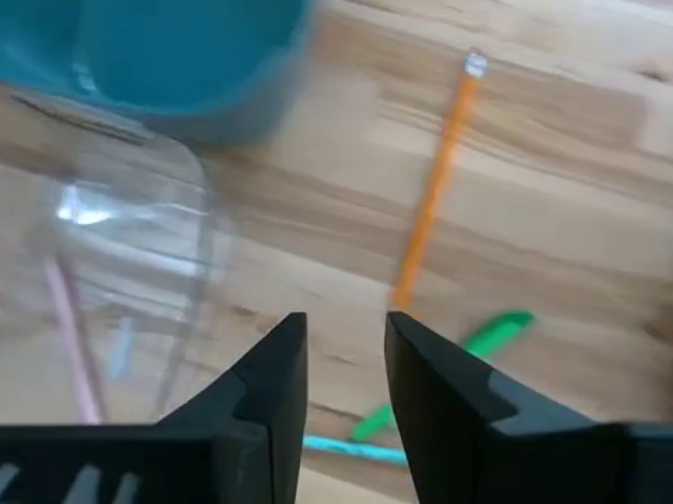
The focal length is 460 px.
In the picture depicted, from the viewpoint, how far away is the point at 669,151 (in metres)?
0.307

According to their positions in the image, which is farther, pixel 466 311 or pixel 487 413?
pixel 466 311

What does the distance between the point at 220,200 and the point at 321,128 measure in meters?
0.085

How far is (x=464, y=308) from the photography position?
1.002 ft

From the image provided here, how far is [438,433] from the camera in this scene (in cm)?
7.4

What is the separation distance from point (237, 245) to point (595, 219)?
23.7cm

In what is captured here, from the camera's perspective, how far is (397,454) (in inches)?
11.88

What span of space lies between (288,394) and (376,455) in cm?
26.1

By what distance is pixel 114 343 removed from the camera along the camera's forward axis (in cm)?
30.5

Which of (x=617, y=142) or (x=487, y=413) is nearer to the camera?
(x=487, y=413)

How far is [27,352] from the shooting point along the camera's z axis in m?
0.304

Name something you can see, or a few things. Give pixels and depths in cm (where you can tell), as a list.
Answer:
- orange pencil (433, 198): 30.8 cm
- green pen (476, 343)

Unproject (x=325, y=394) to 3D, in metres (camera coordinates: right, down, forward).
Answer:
(-0.007, 0.096, 0.307)

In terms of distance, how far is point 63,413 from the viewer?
0.303 meters

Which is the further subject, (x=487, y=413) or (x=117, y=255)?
(x=117, y=255)

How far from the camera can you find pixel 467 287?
306 mm

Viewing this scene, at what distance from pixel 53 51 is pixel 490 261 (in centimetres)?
31.9

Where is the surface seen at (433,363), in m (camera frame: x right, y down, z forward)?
(0.016, 0.019, 0.078)
